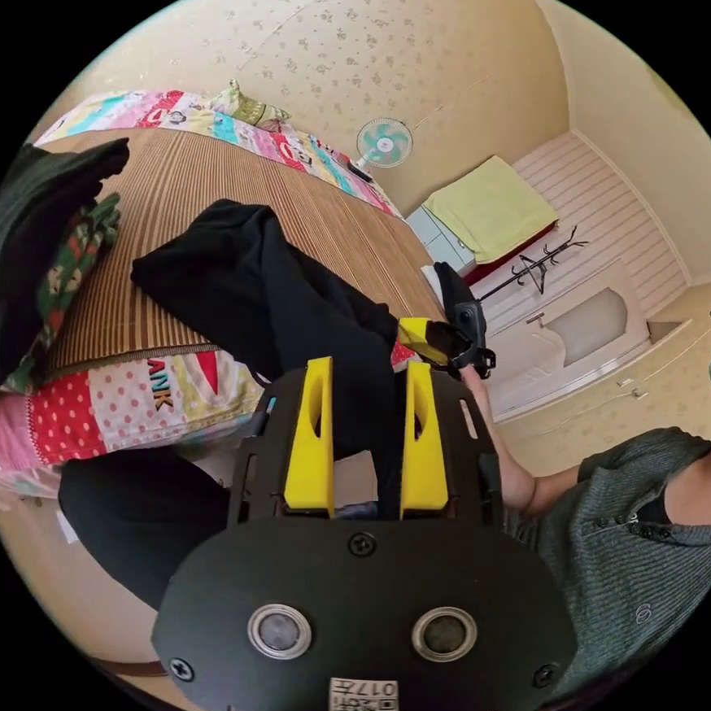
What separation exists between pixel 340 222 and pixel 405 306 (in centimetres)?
53.3

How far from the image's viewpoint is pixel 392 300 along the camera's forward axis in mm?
962

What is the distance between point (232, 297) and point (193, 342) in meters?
0.118

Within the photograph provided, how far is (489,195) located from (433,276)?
226.6cm

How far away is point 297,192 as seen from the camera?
36.84 inches

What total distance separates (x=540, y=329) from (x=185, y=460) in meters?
3.472

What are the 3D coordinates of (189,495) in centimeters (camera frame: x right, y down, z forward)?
(-31.4, 25.1, 31.6)

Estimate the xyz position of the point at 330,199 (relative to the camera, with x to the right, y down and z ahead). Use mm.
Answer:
(-150, -864, 1115)

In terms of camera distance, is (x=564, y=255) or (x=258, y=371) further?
(x=564, y=255)

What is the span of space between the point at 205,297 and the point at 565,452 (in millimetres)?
1876

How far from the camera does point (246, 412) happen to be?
0.437m

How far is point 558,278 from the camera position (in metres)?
2.168

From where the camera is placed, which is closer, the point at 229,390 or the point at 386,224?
the point at 229,390

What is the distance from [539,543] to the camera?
23.4cm

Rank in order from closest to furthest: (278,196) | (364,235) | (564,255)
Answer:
(278,196), (364,235), (564,255)

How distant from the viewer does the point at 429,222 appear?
284.8 centimetres

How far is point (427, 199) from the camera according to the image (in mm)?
2775

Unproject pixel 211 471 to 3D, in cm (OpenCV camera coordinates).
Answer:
(-69.2, 53.2, 88.3)

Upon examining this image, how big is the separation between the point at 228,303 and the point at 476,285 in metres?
3.398

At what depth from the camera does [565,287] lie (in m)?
2.116

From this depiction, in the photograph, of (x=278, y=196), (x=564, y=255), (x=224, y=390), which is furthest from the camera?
(x=564, y=255)

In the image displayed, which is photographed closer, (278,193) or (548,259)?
(278,193)

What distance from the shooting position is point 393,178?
7.918 feet
